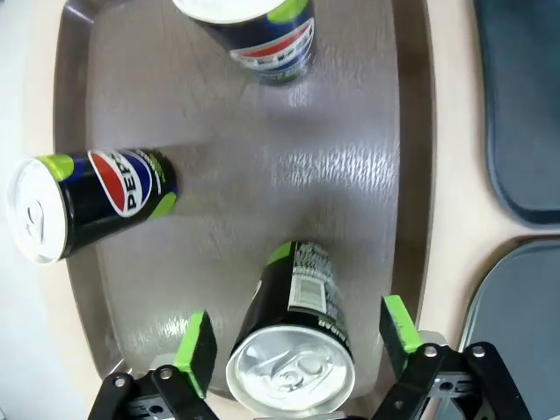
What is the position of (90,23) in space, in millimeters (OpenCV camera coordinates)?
(-167, -166, 211)

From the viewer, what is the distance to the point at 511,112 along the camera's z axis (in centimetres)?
18.5

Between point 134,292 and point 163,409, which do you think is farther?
point 134,292

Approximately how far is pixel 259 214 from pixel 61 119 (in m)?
0.188

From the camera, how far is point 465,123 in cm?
19.5

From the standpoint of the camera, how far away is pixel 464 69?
18.6 cm

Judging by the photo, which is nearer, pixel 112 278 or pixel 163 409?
pixel 163 409

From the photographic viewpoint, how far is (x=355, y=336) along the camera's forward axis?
0.770ft

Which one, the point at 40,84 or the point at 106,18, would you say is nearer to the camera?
the point at 106,18

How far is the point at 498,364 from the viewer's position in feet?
0.249

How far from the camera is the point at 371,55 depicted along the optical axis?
0.633 feet

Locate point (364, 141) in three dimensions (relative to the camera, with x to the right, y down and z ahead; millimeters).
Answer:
(57, -46, 206)

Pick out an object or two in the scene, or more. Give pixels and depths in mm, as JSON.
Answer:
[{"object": "dark drink can", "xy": [307, 290], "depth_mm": 145}]

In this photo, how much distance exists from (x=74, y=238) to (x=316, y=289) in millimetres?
118

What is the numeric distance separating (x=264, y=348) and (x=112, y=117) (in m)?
0.215

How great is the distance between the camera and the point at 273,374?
11.4 centimetres

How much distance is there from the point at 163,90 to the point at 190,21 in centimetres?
5.7

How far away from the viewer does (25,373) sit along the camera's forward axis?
0.352 m
